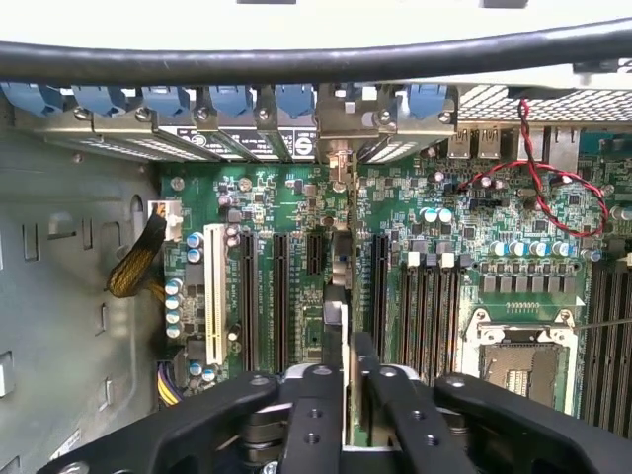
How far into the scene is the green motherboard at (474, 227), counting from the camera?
Its depth is about 24 centimetres.
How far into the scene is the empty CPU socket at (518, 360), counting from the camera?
Its depth is about 25 centimetres.
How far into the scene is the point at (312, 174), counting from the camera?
Its depth is about 24 centimetres.
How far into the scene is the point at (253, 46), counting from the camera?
Its depth is about 9 centimetres.
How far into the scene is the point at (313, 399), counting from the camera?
Its depth is about 9 centimetres.
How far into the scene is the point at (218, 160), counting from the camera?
Its depth is about 23 centimetres.
